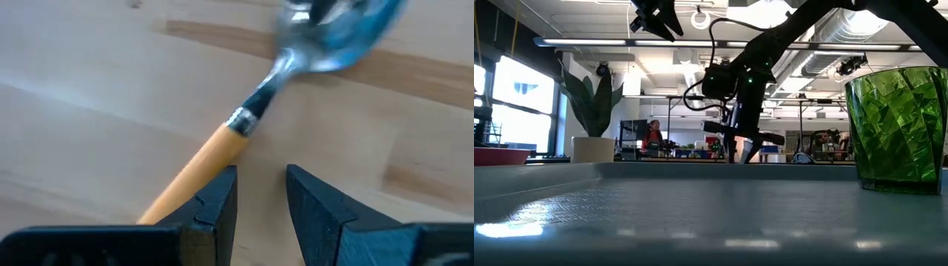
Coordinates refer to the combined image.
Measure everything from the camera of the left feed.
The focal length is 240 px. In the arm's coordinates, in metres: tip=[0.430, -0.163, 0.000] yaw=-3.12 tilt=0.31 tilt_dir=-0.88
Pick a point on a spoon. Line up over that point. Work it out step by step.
Spoon: at (258, 111)
Where the gripper would land: (265, 170)
Offset right in the picture ≈ -0.003 m
Offset up in the picture ≈ 0.028 m
Picture right, in the arm's axes = (cos(yaw), sin(yaw)) = (cos(-3.12), sin(-3.12)) = (-1.000, -0.022)
Picture up, in the arm's axes = (-sin(yaw), cos(yaw)) = (0.022, -1.000)
Move = offset right × picture right + offset up × picture up = -0.003 × (-1.000, -0.022) + 0.028 × (0.022, -1.000) = (0.004, -0.028) m
Target = tip + move = (0.430, -0.163) + (0.004, -0.028) = (0.434, -0.191) m
Distance to move = √(0.004² + (-0.028)²) = 0.028 m
Lined up to begin with (within 0.02 m)? 0.028 ≥ 0.02, so no
